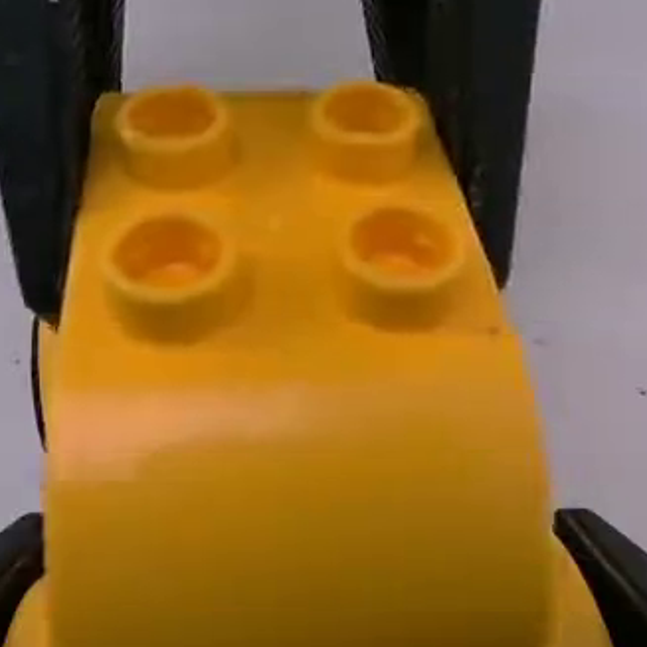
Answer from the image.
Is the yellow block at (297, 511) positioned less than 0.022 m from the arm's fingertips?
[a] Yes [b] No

b

